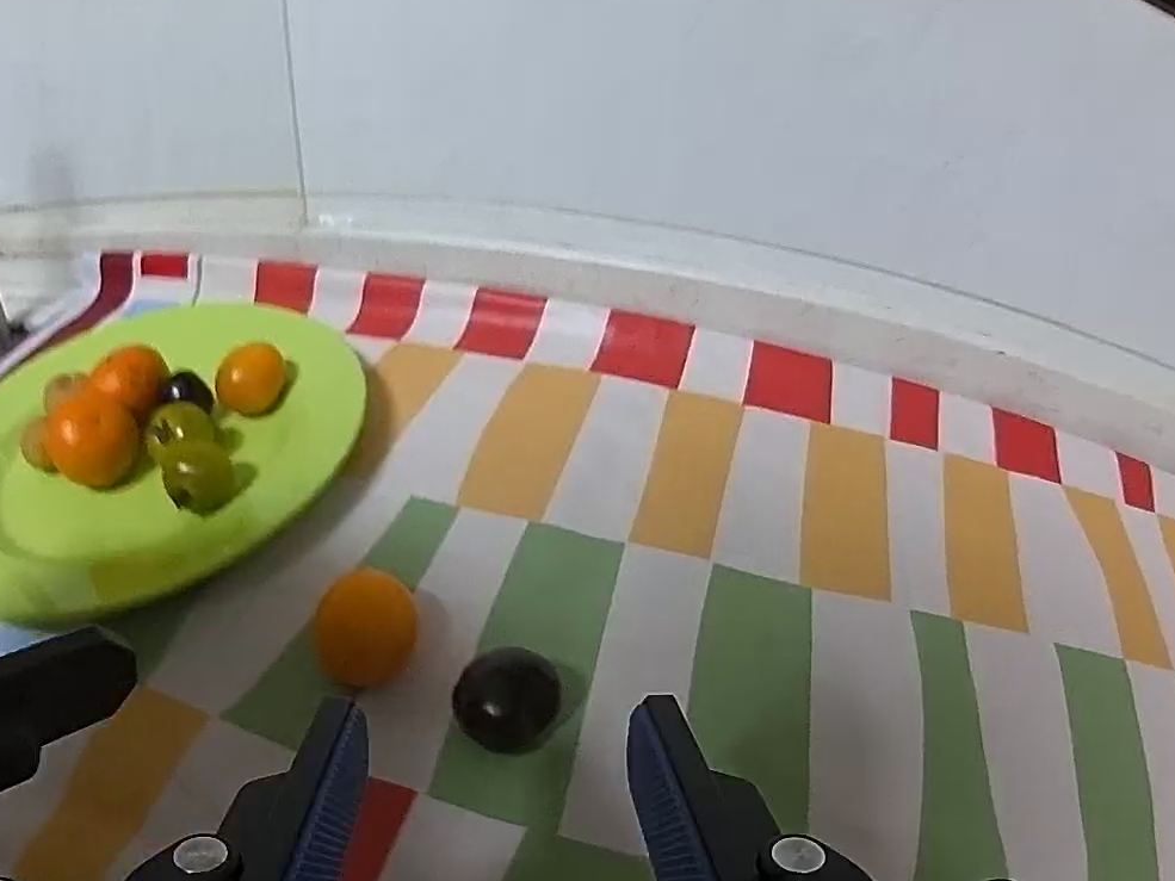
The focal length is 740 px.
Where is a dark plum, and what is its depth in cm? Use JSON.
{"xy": [506, 698], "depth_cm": 19.1}
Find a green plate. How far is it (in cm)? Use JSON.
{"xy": [296, 481], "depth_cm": 26.5}
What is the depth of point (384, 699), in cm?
21.4
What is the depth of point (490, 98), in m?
0.319
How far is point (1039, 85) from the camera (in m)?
0.220
